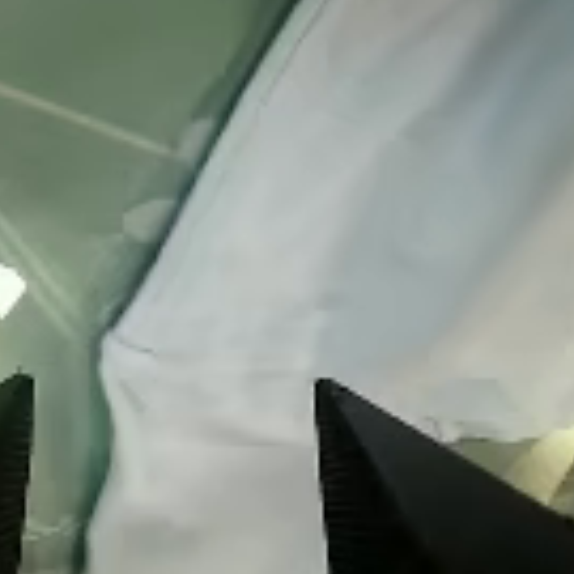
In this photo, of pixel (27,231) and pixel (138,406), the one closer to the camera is pixel (27,231).
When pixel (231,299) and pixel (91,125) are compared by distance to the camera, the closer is pixel (91,125).
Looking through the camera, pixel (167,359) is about 26.3 centimetres away.
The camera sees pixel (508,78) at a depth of 28.8 centimetres.
